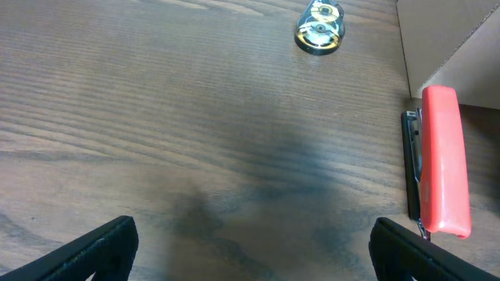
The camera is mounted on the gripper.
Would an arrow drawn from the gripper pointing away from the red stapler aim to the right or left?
left
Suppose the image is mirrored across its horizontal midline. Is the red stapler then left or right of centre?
right
